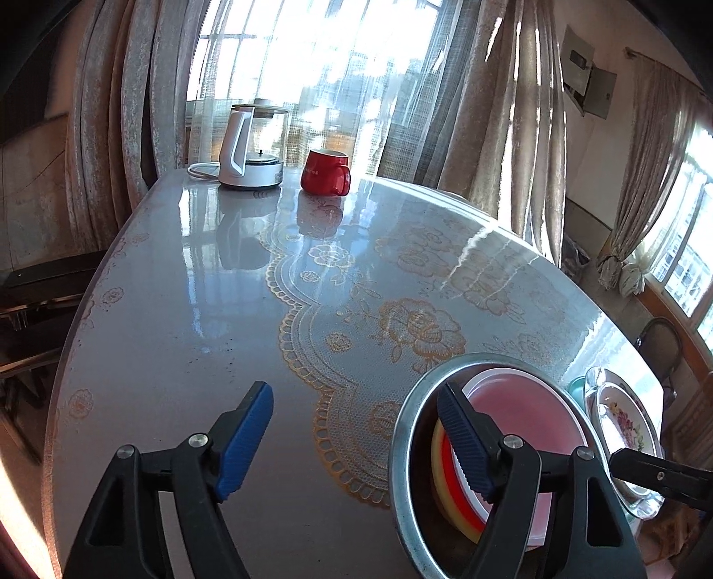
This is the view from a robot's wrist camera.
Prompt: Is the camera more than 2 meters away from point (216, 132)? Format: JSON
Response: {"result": false}

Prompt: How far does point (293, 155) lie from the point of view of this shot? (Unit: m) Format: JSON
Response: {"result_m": 0.885}

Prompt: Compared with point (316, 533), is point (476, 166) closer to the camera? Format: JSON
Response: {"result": false}

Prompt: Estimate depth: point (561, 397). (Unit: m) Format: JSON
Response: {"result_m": 0.149}

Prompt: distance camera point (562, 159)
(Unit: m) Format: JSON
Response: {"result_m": 0.949}

